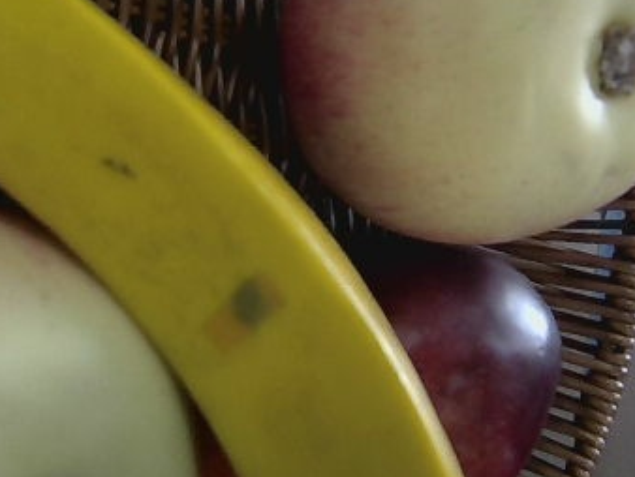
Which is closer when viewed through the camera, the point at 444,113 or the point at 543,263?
the point at 444,113

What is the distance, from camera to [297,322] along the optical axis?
12.3 centimetres

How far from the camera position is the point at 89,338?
0.115 metres

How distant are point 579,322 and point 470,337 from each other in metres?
0.074

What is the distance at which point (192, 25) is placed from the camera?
0.189 m

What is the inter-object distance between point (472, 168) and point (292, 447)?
0.063m

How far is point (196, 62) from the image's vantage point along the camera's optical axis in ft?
0.626

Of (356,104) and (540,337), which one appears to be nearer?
(356,104)

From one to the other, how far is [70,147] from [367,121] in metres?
0.064

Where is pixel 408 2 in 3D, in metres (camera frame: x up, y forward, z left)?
(0.041, 0.152, -0.016)

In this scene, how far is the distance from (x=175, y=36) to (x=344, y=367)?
0.095 meters

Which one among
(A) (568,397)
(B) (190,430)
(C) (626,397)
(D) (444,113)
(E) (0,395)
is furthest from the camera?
(C) (626,397)

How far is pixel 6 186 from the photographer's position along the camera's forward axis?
0.380 feet

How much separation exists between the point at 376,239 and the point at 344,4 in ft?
0.201

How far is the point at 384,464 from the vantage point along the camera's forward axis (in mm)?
127

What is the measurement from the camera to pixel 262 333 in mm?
123

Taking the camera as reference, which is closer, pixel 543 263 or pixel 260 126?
pixel 260 126

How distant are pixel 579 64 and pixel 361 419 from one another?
0.076m

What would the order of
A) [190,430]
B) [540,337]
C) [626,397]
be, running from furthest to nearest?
[626,397], [540,337], [190,430]

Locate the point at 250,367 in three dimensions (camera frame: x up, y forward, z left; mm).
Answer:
(-18, 124, 10)

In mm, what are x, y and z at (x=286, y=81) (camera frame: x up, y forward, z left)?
(33, 179, 6)

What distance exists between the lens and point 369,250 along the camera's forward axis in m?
0.200

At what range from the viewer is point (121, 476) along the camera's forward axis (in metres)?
0.120
